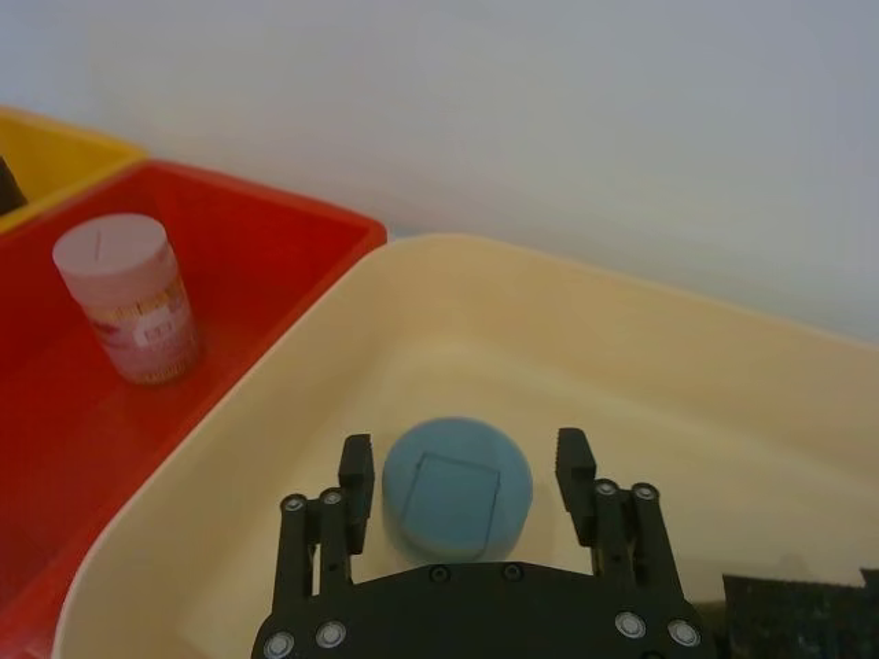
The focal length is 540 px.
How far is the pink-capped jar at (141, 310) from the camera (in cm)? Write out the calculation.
Physical size ≈ 9.0 cm
Edge pixels: (96, 219), (175, 376)
Size in the image = sqrt((175 - 96)^2 + (376 - 219)^2) = 176 px
Depth = focal length * physical size / size in the image = 540 * 9.0 / 176 = 27.6 cm
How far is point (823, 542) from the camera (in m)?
0.260
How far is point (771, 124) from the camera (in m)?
0.299
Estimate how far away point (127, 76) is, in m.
0.456
